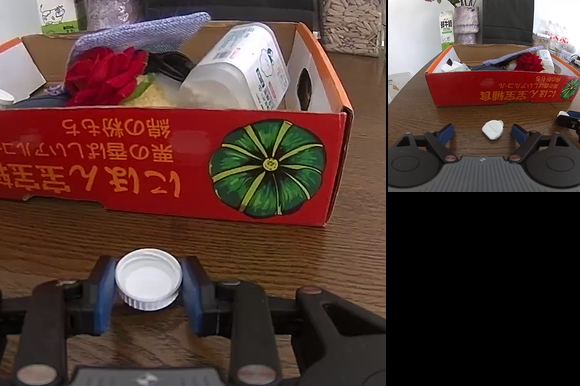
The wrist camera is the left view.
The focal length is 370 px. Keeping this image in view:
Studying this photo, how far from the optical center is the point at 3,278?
0.609 feet

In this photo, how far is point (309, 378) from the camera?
56mm

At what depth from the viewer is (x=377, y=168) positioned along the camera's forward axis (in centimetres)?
26.0

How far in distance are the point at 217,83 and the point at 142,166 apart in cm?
7.4

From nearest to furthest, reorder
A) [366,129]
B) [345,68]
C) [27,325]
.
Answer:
[27,325]
[366,129]
[345,68]

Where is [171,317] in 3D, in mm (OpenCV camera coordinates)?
(-9, 57, 167)

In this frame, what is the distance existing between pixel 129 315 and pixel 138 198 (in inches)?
2.91

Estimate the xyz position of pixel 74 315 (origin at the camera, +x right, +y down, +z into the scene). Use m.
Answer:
(-0.029, 0.031, 0.088)

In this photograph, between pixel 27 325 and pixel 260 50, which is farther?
pixel 260 50

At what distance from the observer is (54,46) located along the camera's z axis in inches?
15.68

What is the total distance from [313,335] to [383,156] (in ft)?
0.796

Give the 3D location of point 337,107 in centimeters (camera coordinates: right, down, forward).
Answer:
(7.3, -4.1, 17.4)

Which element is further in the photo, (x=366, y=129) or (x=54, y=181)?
(x=366, y=129)

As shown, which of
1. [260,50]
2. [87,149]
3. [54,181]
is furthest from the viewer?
[260,50]

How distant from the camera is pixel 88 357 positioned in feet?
0.490

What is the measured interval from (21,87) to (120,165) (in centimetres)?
26.4

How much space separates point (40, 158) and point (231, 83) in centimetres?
12.7

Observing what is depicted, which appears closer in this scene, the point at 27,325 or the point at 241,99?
the point at 27,325

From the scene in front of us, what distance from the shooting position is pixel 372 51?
0.493 meters

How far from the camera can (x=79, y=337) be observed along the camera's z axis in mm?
156

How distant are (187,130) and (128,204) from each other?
66 mm

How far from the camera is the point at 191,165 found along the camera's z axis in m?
0.195

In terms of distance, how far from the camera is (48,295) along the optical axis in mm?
83
